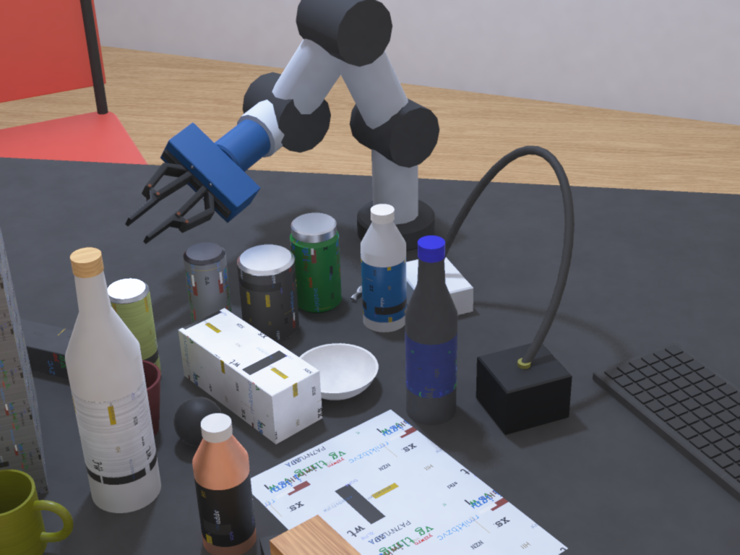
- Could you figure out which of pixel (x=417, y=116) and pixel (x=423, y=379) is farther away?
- pixel (x=417, y=116)
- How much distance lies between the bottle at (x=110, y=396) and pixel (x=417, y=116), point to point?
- about 0.65 m
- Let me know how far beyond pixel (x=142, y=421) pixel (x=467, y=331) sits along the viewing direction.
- about 0.32 m
